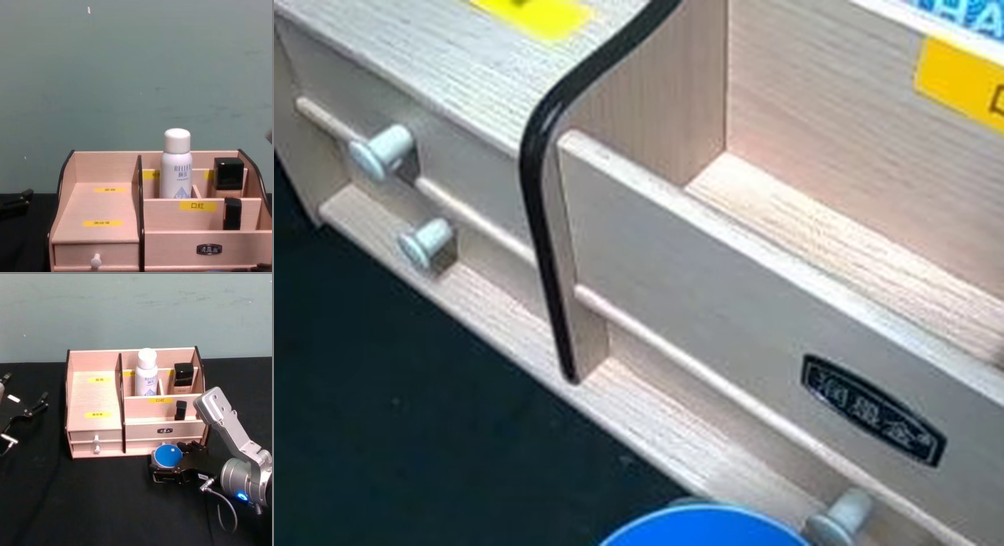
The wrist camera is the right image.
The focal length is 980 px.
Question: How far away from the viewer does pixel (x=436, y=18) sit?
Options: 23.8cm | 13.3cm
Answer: 23.8cm

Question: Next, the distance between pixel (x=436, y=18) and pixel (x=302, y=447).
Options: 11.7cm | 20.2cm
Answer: 11.7cm

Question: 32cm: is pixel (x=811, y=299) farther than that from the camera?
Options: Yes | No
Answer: No

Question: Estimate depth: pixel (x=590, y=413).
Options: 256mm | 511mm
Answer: 256mm

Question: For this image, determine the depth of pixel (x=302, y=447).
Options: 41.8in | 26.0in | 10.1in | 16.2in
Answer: 10.1in

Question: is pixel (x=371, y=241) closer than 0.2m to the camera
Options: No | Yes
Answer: No

